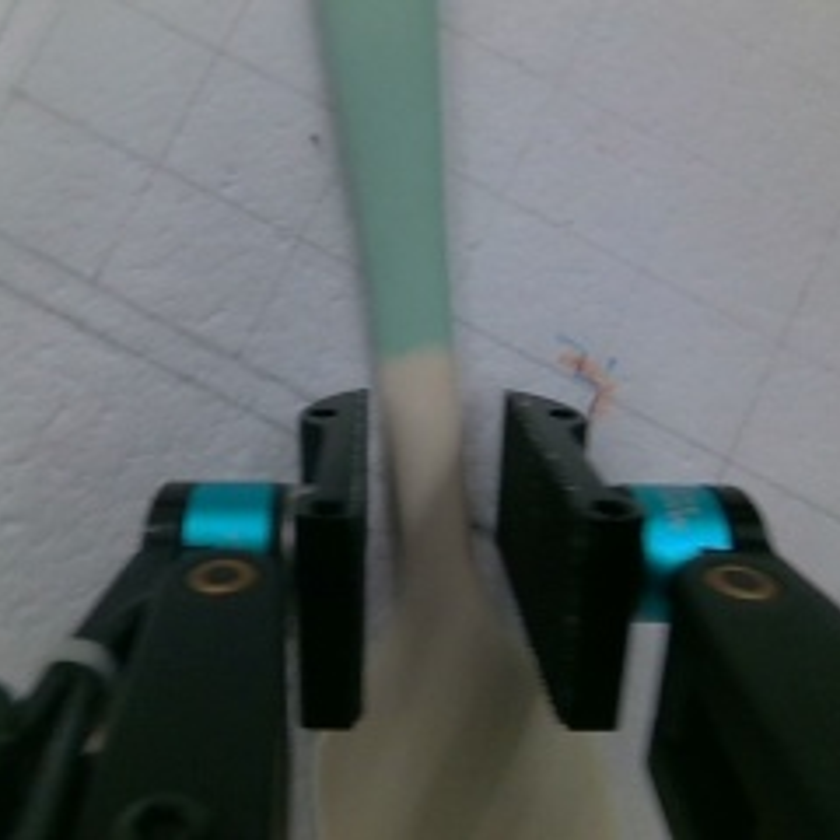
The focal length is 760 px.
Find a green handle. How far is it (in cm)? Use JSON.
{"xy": [386, 180], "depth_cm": 11.2}
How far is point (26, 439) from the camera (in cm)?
10.9
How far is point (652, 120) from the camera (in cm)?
11.5
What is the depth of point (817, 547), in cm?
11.2
